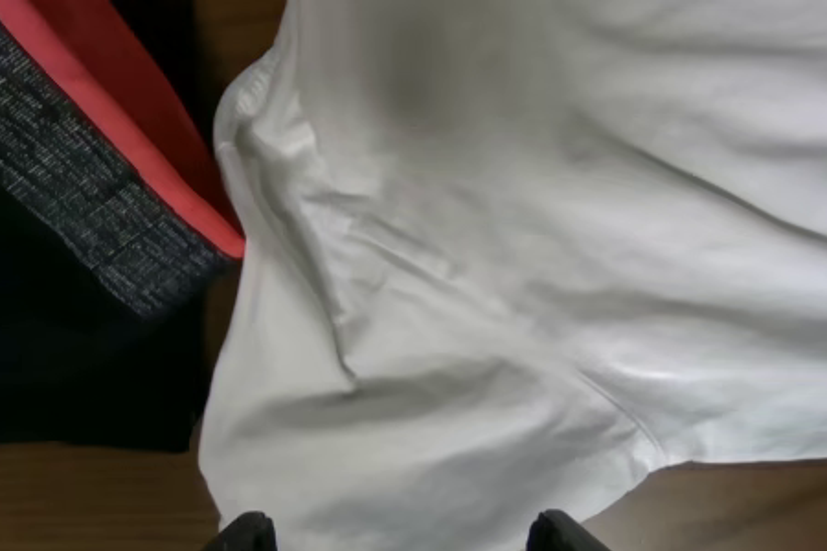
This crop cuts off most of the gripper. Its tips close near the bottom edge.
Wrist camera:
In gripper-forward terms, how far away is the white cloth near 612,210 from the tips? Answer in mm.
around 148 mm
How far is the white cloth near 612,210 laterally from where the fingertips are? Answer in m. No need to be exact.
0.08 m to the right
